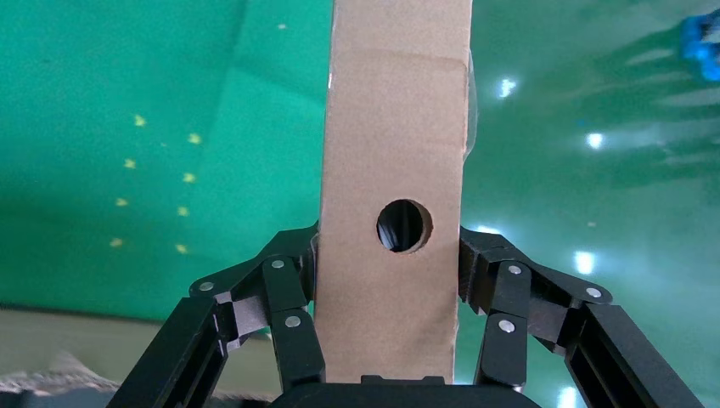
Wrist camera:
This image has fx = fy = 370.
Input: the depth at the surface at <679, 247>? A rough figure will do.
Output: 90cm.
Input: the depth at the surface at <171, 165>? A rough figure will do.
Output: 51cm.
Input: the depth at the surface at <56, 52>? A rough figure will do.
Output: 46cm.
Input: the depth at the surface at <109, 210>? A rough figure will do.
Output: 48cm.
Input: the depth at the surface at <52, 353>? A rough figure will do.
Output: 33cm.
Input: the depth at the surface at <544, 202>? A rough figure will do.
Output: 75cm.
